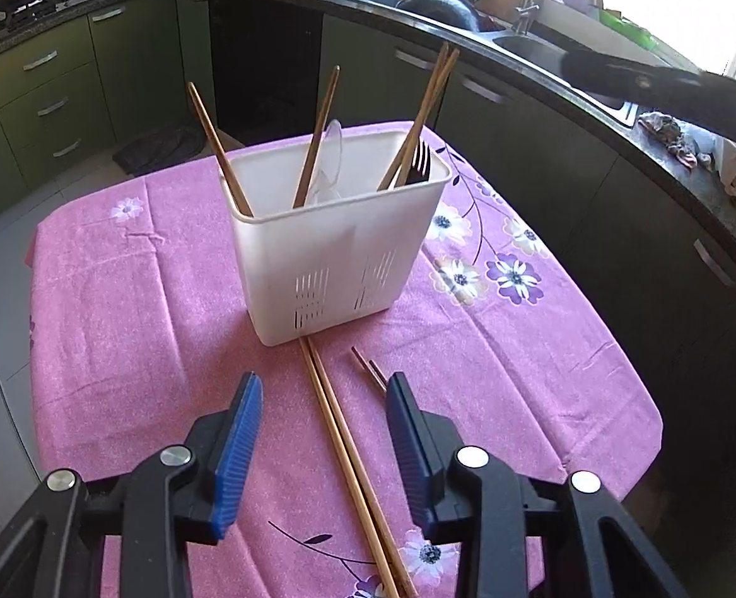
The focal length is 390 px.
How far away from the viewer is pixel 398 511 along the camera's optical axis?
26.5 centimetres

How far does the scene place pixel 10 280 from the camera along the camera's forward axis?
1.016 metres

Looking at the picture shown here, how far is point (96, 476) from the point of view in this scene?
229 millimetres

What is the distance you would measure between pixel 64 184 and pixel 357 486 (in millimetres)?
1833

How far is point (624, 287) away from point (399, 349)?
2.275 ft

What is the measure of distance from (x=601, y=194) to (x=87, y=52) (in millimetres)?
1762

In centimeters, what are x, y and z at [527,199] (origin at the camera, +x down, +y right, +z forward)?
(-22.3, 36.9, 81.6)

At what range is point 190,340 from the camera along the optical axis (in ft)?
1.029

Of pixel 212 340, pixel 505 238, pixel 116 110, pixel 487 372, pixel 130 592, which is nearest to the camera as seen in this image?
pixel 130 592

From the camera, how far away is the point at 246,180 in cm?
23.5

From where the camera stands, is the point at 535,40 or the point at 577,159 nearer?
the point at 577,159

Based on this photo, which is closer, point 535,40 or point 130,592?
point 130,592

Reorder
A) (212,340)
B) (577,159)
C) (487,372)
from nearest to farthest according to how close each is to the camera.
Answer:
1. (212,340)
2. (487,372)
3. (577,159)

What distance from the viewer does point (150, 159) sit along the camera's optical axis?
1.479 metres

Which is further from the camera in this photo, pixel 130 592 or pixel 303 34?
pixel 303 34

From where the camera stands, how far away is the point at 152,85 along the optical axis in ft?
4.442

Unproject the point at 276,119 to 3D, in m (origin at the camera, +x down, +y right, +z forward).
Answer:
(-0.642, -0.314, 1.254)

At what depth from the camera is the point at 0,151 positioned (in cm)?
92.4

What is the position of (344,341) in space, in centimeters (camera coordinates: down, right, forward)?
(3.7, -2.0, 34.1)

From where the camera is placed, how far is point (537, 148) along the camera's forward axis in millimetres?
721

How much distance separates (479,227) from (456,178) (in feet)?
0.305

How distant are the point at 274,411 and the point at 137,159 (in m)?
1.693

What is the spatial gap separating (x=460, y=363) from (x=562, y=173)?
1.920 ft
